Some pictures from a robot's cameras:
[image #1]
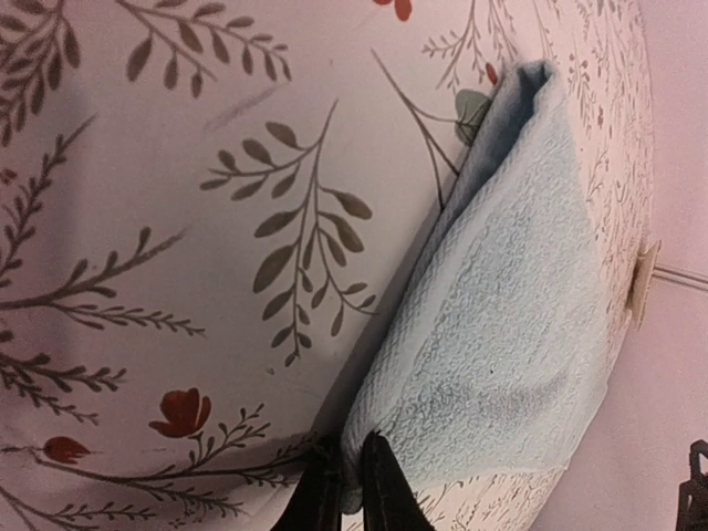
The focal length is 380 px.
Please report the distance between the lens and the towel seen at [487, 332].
135 millimetres
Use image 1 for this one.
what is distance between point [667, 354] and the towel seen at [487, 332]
867 millimetres
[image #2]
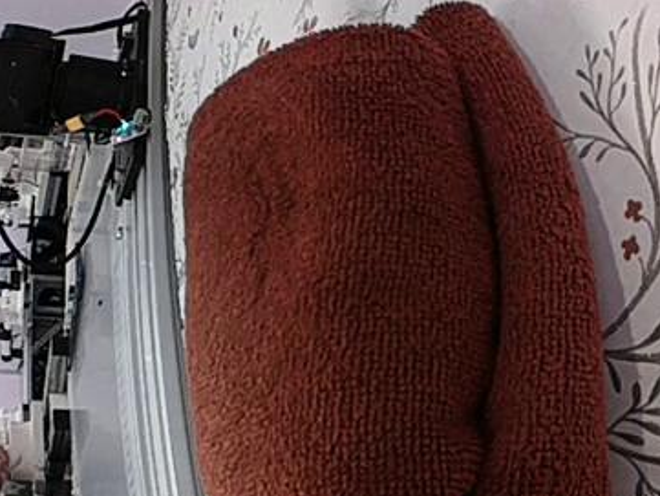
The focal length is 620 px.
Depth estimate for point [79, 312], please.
737 millimetres
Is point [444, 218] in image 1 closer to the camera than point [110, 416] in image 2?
yes
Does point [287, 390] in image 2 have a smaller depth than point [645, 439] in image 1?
yes
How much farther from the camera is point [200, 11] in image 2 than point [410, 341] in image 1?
279 millimetres
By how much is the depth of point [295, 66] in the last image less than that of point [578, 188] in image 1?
51 millimetres
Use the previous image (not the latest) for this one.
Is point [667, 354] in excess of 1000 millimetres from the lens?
no
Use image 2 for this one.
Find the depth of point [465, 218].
106 millimetres
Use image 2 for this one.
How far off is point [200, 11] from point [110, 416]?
333 millimetres
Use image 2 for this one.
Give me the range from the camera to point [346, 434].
87 millimetres
